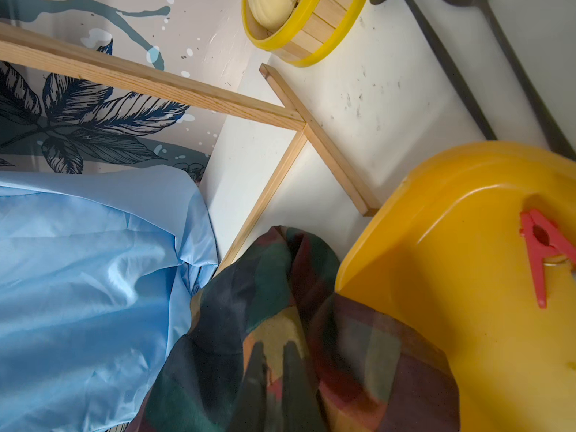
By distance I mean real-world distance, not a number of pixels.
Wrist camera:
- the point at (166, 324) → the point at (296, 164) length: 16.4 in
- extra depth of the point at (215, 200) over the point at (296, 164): 7.9 in
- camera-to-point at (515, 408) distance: 6.9 in
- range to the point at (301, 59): 12.1 in
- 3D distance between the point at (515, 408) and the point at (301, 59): 14.0 in
